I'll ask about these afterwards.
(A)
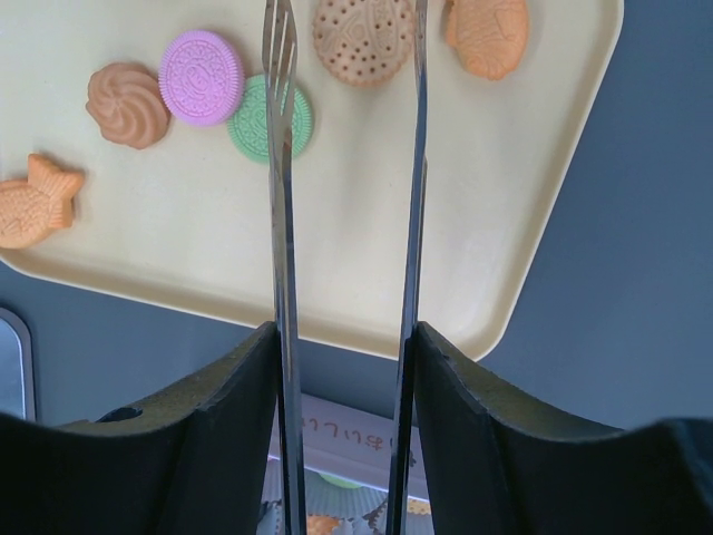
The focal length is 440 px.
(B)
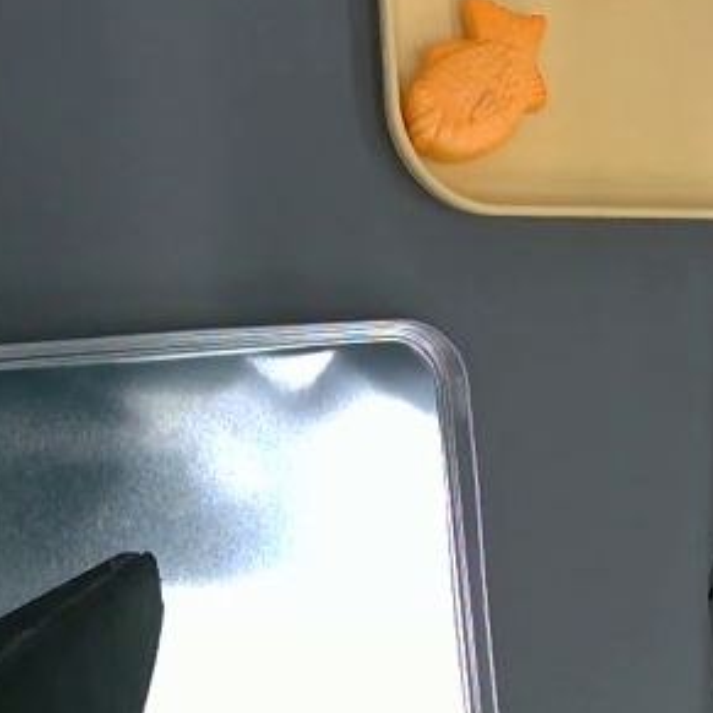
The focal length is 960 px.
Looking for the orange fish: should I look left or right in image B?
right

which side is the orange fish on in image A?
left

